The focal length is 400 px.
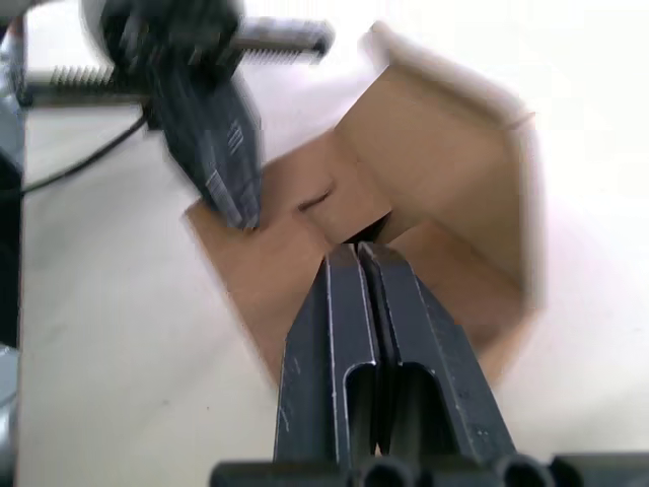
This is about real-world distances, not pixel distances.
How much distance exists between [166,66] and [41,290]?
0.506ft

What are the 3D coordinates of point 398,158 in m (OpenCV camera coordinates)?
(0.022, -0.026, 0.122)

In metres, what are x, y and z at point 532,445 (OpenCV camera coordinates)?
(0.071, 0.069, 0.134)

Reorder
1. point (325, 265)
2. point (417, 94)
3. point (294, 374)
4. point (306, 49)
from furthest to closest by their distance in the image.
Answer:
1. point (306, 49)
2. point (417, 94)
3. point (325, 265)
4. point (294, 374)

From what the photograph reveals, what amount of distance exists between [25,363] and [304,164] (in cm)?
17.0

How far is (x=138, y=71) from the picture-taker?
15.0 centimetres

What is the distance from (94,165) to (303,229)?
8.68 inches

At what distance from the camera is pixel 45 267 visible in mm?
227

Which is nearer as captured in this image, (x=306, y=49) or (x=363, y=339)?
(x=363, y=339)

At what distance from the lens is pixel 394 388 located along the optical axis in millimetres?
62

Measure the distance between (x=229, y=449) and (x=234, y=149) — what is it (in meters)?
0.11

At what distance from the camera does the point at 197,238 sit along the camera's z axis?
0.14 metres

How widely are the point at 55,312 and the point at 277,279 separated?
156 mm

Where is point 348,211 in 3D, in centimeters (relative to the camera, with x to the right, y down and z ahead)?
(0.8, -1.0, 13.3)

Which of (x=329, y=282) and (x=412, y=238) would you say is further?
(x=412, y=238)

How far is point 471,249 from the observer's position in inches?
4.24

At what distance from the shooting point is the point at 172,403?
164 millimetres

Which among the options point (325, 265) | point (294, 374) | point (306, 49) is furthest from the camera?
point (306, 49)

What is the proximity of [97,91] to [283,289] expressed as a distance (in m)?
0.11

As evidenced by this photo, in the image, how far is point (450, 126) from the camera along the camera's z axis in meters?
0.10

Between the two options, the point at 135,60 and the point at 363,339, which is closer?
the point at 363,339

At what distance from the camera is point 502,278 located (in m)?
0.10

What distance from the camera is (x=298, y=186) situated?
135mm
